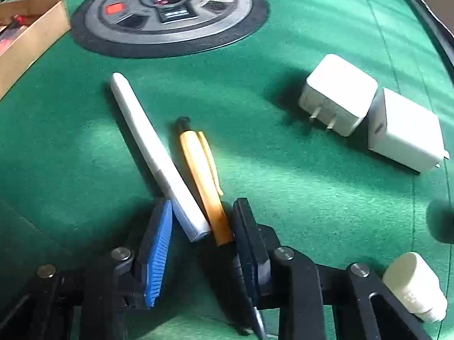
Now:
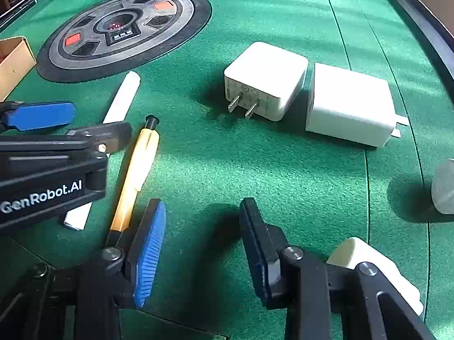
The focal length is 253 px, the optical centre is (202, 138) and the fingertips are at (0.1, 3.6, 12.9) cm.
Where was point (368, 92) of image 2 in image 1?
[426, 125]
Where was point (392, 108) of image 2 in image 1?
[441, 142]
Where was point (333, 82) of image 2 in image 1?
[401, 110]
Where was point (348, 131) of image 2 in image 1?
[403, 156]
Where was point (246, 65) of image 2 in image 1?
[325, 78]
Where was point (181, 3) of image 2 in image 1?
out of view
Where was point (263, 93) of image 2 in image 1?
[344, 110]
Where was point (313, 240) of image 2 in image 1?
[374, 252]
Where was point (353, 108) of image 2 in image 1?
[415, 138]
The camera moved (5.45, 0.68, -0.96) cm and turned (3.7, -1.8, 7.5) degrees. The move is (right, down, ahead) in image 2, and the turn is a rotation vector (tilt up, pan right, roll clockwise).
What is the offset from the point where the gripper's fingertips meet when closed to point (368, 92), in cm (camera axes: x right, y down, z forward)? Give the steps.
In image 1: (426, 125)
Lens distortion: too large to triangulate
Depth: about 13.2 cm
Right of the camera: about 10.4 cm
Down from the camera: about -2.9 cm
Offset = (right, down, depth) - fingertips = (10.4, -2.9, 13.2) - (0.1, 3.6, 12.9) = (10.3, -6.5, 0.3) cm
If I closed now, would that point be between the fingertips? no
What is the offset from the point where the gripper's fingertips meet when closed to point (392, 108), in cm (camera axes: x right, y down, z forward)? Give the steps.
In image 1: (441, 142)
Lens distortion: too large to triangulate
Depth: about 12.3 cm
Right of the camera: about 11.7 cm
Down from the camera: about -1.9 cm
Offset = (right, down, depth) - fingertips = (11.7, -1.9, 12.3) - (0.1, 3.6, 12.9) = (11.6, -5.5, -0.6) cm
If I closed now, would that point be between the fingertips? no
